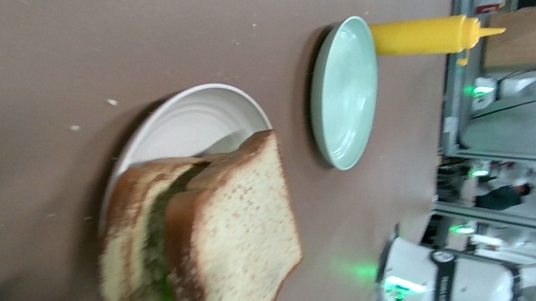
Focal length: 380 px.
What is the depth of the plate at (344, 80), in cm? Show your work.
True size ≈ 19.4 cm
Opposite edges: (338, 167), (349, 17)
Size in pixels = √((349 − 338)² + (167 − 17)²) = 150 px
Distance = focal length × true size / size in pixels = 380 × 19.4 / 150 = 49.1 cm
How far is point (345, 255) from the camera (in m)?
0.657
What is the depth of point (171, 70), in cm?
27.1
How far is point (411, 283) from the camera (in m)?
0.858
